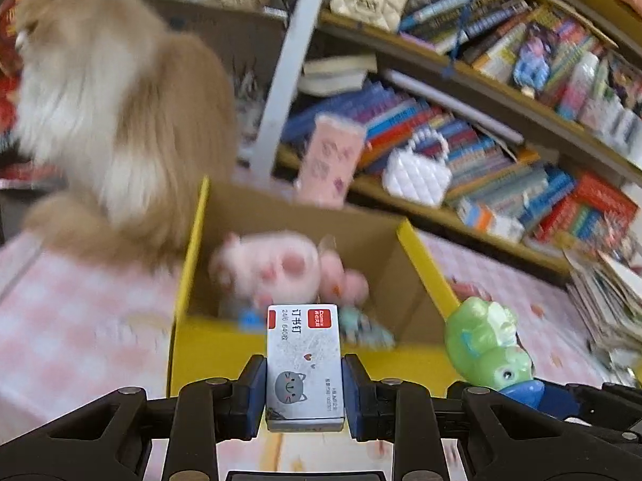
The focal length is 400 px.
Prompt: Between saying the fluffy cat is on the photo's right and saying it is on the photo's left, which is the mistake, the second or the first?
Response: The first

Prompt: If every pixel's y were replaced by height minus y, which side would the fluffy cat land on, right or left?
Response: Left

Prompt: If the fluffy cat and the pink plush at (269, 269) were each packed in a box cut exactly to size, which box would the fluffy cat go into, the smaller box or the bigger box?
Response: The bigger box

Prompt: If held right in front of the wrist camera, which would block less of the view, the fluffy cat or the pink plush?
Response: The pink plush

